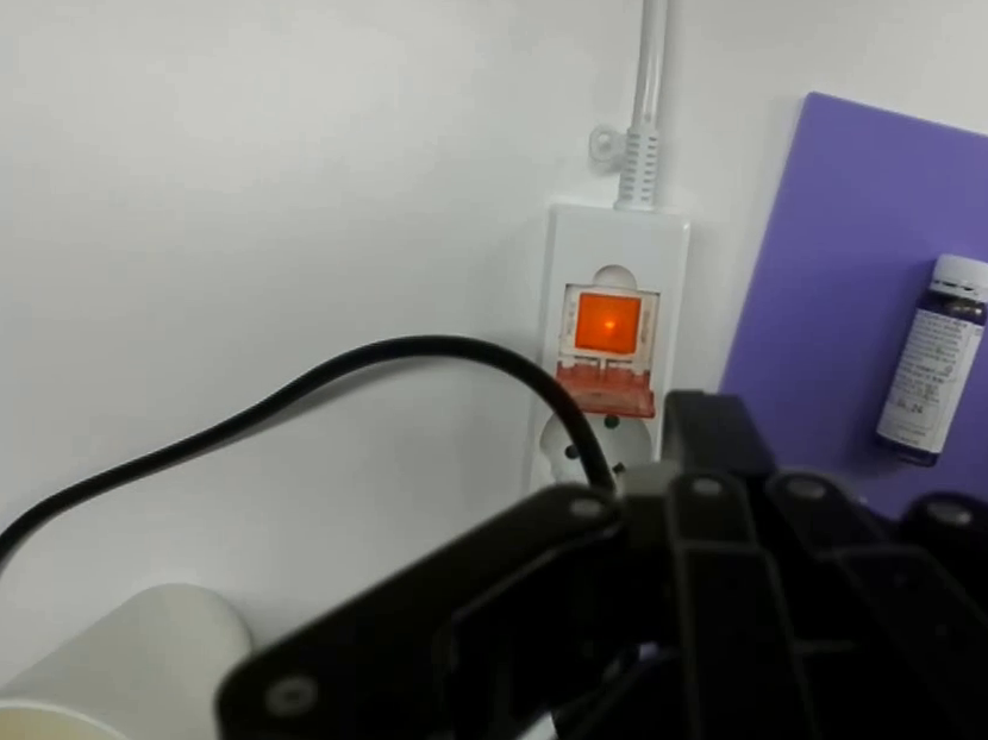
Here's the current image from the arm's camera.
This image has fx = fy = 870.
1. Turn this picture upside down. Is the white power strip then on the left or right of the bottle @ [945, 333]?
right
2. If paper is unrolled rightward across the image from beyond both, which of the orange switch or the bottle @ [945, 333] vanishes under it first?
the orange switch
